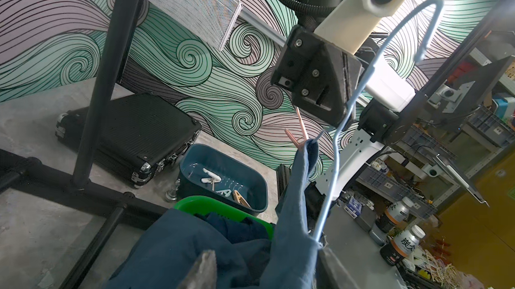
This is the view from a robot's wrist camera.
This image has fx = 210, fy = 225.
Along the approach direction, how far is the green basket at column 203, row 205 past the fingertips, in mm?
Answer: 248
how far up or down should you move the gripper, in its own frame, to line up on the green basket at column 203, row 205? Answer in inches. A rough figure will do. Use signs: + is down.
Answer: 8
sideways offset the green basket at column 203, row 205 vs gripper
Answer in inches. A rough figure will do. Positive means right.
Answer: -5
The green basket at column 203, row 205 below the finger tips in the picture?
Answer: no
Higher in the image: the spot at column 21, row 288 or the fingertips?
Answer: the fingertips
